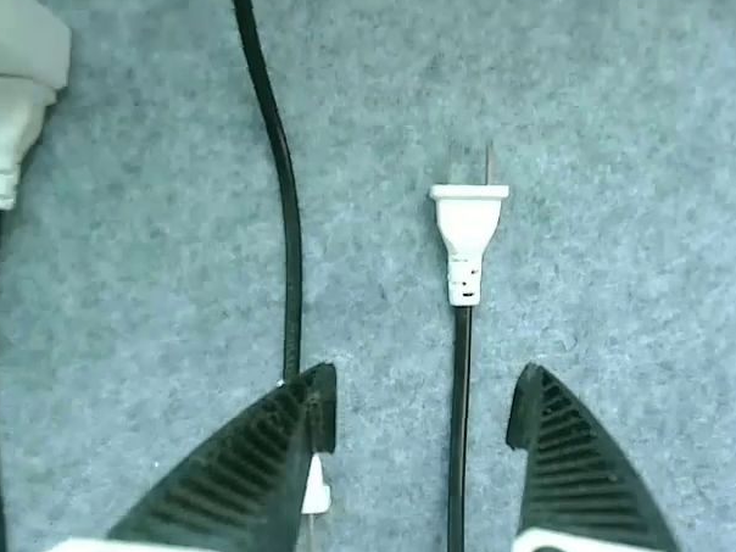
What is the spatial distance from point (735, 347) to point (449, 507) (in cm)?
12.0

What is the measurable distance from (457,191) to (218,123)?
8.8 centimetres

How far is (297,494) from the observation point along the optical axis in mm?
104

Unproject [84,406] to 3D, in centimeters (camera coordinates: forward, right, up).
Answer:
(18.7, -9.5, -4.4)

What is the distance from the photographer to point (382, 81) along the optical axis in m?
0.200

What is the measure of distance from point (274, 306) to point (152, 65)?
3.76 inches

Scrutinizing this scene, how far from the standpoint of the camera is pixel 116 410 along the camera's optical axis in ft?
0.615

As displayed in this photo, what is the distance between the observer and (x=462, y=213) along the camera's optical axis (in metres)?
0.189

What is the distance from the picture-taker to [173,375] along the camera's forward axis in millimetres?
189

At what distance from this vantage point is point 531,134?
20.1 cm

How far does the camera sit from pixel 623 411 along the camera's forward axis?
0.196 meters

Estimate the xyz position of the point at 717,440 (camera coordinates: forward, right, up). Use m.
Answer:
(0.197, 0.126, -0.060)

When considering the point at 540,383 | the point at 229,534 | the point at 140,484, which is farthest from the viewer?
the point at 140,484

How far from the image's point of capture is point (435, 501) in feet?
0.626

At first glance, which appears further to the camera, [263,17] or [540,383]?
[263,17]

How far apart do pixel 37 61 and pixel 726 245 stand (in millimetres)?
243

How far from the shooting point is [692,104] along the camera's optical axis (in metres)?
0.205

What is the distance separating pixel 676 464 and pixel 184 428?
17.4 centimetres

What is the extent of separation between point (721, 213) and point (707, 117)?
37 mm

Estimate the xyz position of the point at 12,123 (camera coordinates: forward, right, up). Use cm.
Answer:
(17.8, -11.3, 4.9)

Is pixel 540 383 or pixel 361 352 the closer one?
pixel 540 383

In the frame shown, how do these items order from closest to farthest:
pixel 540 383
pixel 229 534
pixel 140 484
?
pixel 229 534 < pixel 540 383 < pixel 140 484
